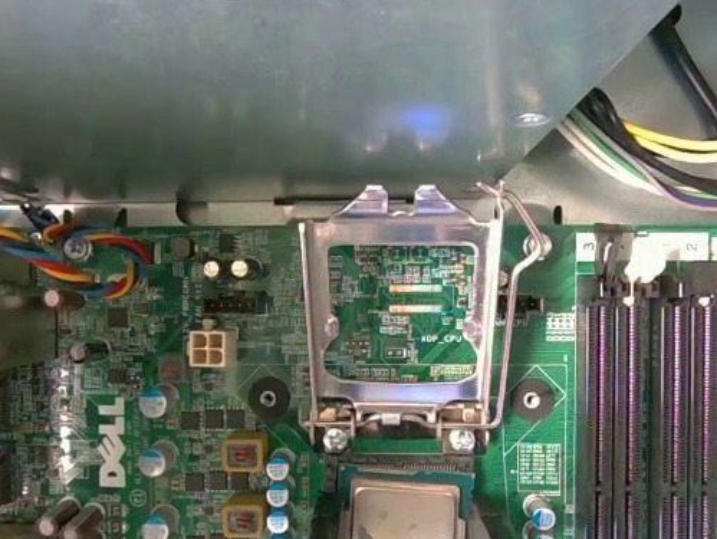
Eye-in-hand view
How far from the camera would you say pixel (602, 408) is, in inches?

About 6.0 inches

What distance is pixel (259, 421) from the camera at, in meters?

About 0.162 meters

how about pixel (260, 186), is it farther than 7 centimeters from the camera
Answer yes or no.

Yes

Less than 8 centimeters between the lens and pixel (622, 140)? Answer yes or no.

No

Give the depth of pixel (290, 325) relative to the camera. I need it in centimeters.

About 16.2 centimeters

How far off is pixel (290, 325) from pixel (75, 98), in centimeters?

About 9.0 centimeters

